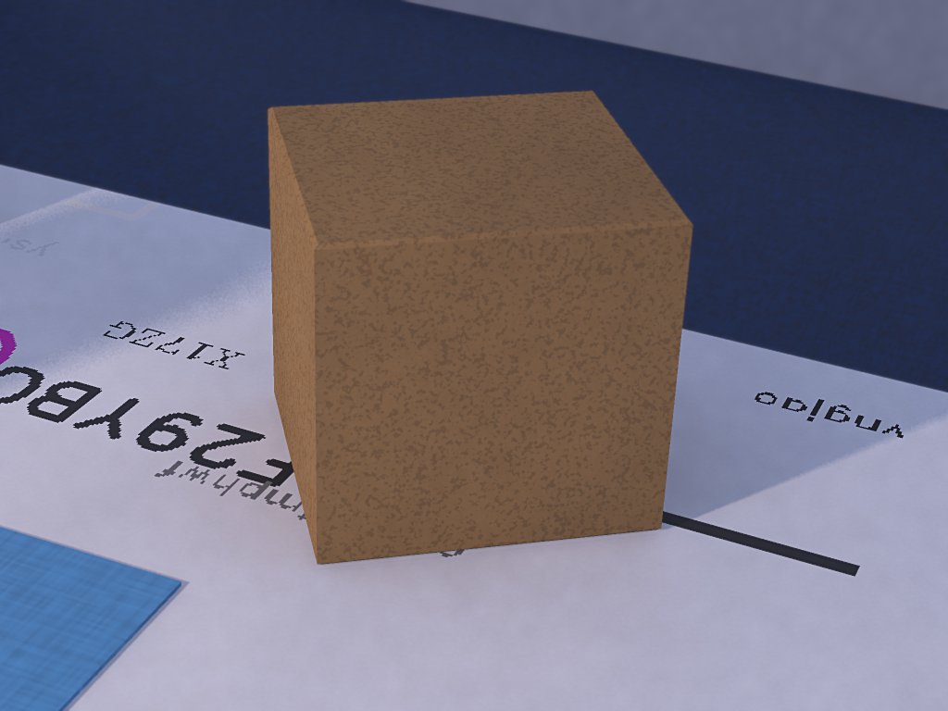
**Need depth of the box @ <472, 321> from the camera. (in metres) Tell me briefly.**
0.3 metres or so.

**Given the point at <481, 424> and the point at <823, 192>, return the one closer to the camera. Tell me briefly.**
Should be the point at <481, 424>.

**the camera and the point at <483, 450> less than 0.5 metres apart? (Y/N)**
Y

**Does the point at <922, 86> appear closer to the camera than the point at <543, 231> in this picture? (Y/N)**
N

**How far off is the point at <543, 231> from the point at <897, 152> (metres)? Tell me briefly.**
About 2.4 metres, straight-line.

**What distance is there between the point at <823, 192> and the box @ <472, 321> (metres)? Tell me briefly.**
They're about 2.2 metres apart.

**Checking: how far is the point at <483, 450> from the point at <922, 86> (metres)? Tell me briefly.**
Just about 2.6 metres.

